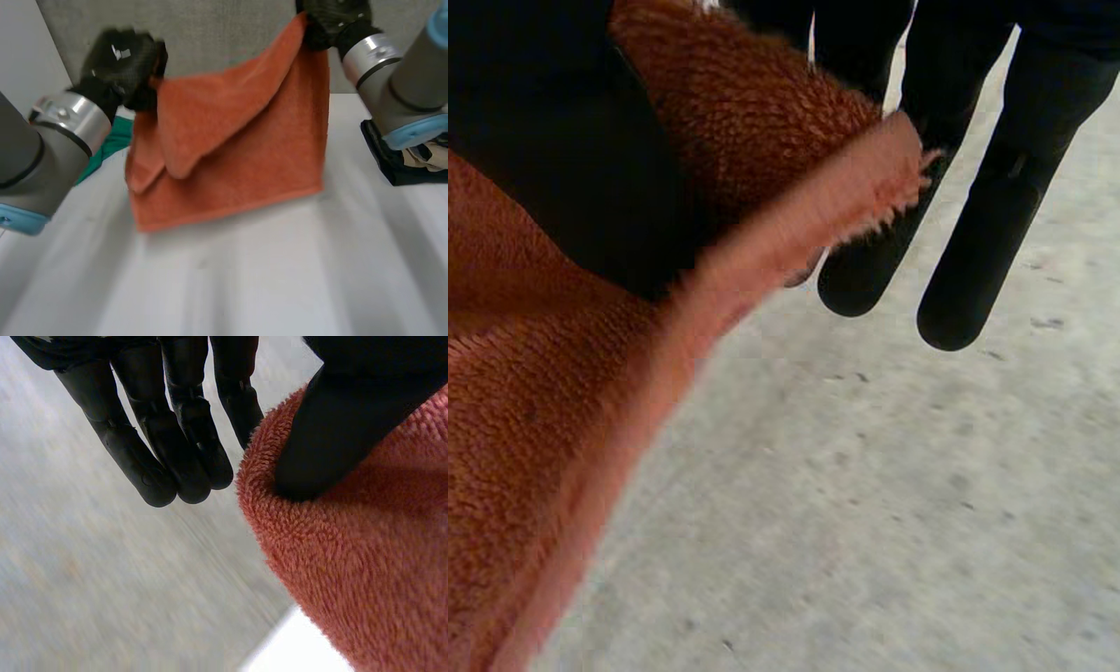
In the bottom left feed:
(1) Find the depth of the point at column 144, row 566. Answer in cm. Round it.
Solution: 58 cm
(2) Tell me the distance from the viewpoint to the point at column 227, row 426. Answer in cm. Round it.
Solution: 71 cm
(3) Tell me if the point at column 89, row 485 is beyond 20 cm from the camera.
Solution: Yes
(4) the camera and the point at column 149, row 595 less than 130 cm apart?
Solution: Yes
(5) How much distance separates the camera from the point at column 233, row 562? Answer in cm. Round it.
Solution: 65 cm
